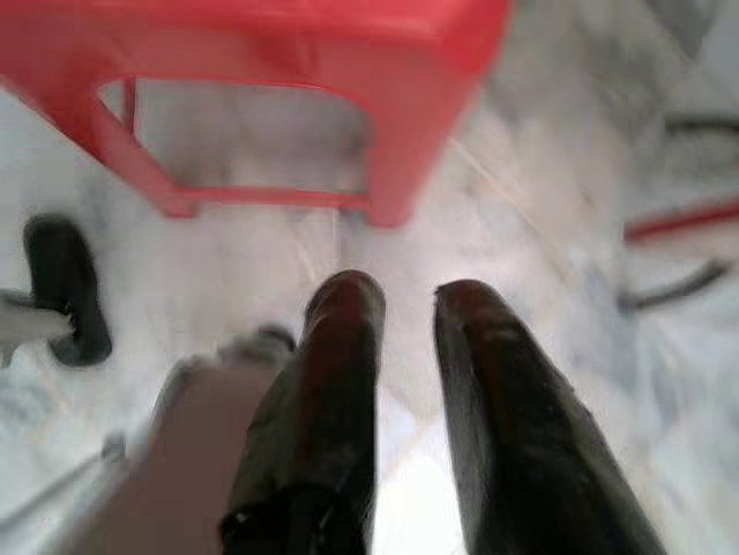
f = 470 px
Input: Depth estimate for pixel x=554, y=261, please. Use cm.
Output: 63.6
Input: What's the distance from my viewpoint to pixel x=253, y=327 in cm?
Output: 60.6
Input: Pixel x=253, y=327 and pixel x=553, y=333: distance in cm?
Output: 40.9
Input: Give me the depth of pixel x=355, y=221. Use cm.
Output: 61.0
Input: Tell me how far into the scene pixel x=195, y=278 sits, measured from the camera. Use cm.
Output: 59.7
